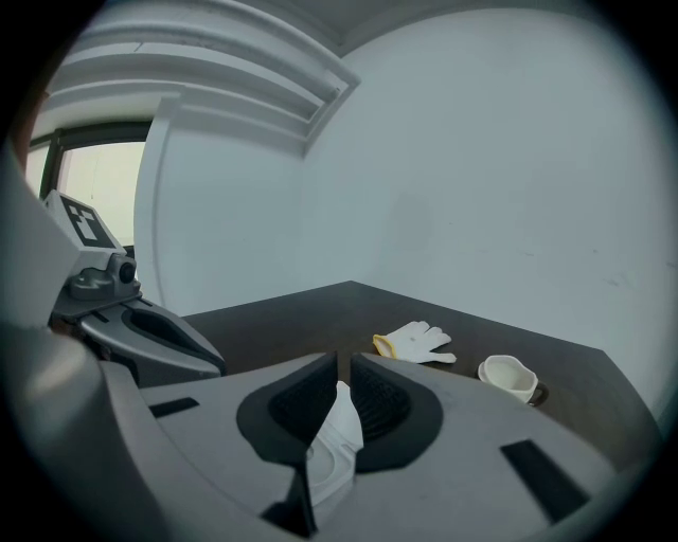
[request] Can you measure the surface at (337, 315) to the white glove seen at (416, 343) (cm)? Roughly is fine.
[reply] 24 cm.
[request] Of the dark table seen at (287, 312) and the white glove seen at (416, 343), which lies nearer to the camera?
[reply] The white glove.
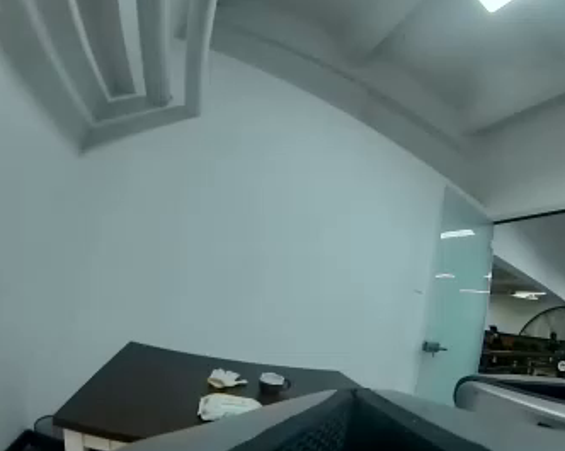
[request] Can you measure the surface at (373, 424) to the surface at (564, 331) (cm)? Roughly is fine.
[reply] 256 cm.
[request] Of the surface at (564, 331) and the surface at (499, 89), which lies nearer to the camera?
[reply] The surface at (564, 331).
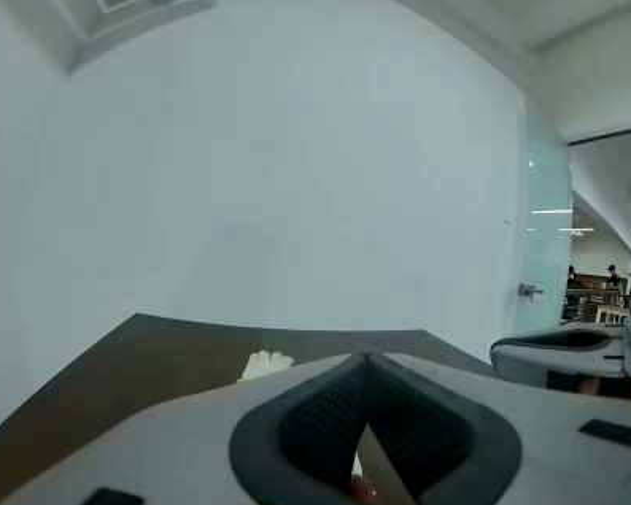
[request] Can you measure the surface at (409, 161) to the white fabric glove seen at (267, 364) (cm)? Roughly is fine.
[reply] 108 cm.
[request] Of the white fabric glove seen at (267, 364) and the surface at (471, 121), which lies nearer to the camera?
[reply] The white fabric glove seen at (267, 364).
